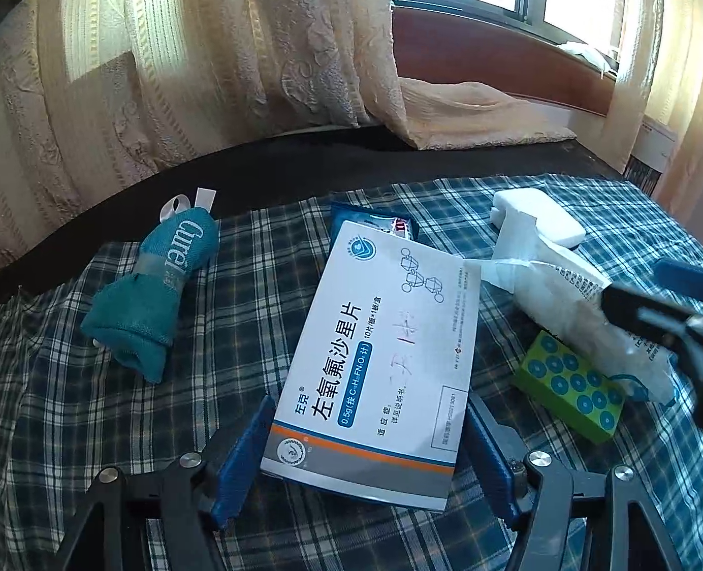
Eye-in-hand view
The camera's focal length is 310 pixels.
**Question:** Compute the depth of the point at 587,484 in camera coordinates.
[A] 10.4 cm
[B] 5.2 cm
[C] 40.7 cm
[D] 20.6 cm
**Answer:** [B]

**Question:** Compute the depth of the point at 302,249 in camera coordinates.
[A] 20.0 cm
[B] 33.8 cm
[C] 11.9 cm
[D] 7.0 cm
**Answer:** [A]

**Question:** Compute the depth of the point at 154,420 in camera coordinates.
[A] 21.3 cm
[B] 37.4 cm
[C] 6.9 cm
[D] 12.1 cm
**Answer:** [D]

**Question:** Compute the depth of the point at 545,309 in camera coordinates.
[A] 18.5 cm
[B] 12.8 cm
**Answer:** [B]

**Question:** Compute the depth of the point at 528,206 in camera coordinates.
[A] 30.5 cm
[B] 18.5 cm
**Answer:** [B]

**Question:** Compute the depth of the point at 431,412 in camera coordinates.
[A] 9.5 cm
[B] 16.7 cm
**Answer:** [A]

